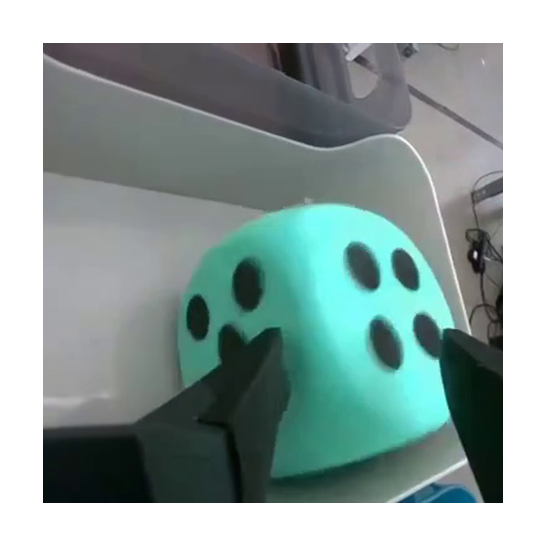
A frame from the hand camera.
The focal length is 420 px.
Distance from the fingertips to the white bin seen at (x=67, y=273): 10.9 cm.
